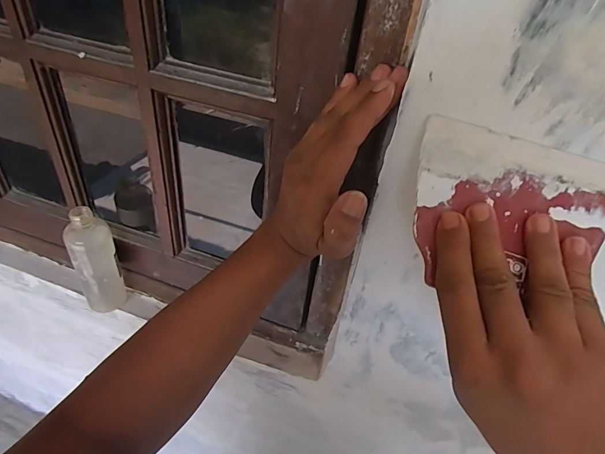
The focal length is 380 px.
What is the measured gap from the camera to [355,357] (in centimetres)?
42.1

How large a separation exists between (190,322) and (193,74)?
21.3cm

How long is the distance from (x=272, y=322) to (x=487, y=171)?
328 mm

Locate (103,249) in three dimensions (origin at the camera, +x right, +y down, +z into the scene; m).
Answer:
(-0.239, 0.028, 0.462)

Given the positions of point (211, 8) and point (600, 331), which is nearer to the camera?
point (600, 331)

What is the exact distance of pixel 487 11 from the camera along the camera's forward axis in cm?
20.8

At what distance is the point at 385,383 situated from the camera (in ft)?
1.410

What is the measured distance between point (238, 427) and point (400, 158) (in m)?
0.545

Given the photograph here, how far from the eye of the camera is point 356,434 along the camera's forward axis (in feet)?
1.744

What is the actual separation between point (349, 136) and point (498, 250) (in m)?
0.112

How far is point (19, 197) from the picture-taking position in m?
0.522

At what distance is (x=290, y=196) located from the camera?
0.290m

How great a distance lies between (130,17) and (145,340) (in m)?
0.271

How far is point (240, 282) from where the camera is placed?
1.077 ft

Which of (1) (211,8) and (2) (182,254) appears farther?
(2) (182,254)

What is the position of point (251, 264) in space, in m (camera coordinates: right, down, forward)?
(-0.043, 0.032, 0.327)

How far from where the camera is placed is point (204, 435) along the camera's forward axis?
699 mm

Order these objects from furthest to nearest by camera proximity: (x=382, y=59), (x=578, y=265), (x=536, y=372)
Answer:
(x=382, y=59)
(x=578, y=265)
(x=536, y=372)

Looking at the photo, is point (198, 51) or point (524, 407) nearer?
point (524, 407)

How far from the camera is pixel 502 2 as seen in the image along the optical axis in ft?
0.667

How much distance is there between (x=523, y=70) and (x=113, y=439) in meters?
0.394

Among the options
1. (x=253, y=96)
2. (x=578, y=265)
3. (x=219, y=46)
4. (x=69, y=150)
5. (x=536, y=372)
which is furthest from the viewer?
(x=69, y=150)

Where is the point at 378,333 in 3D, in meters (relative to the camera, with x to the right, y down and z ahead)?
(0.076, 0.107, 0.384)
